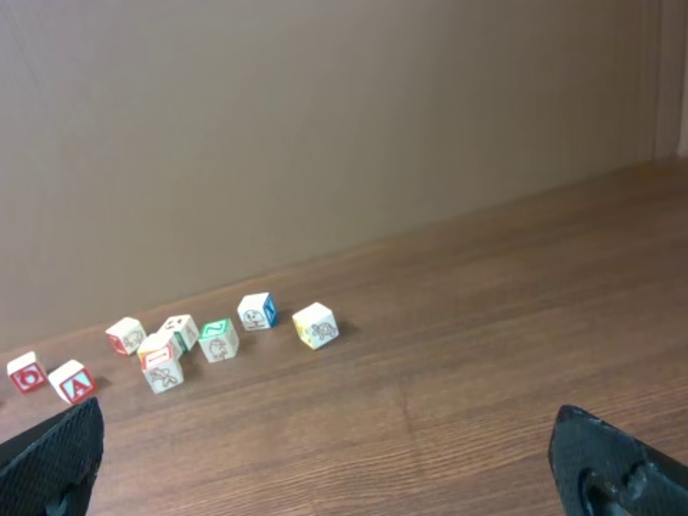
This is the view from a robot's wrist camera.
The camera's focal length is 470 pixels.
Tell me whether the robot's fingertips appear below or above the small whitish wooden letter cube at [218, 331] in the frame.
below
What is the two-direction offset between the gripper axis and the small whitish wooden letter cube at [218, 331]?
113 millimetres left, 197 millimetres down
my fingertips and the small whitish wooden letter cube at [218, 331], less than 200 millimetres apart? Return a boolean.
false
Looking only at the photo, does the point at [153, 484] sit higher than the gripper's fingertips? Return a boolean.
false
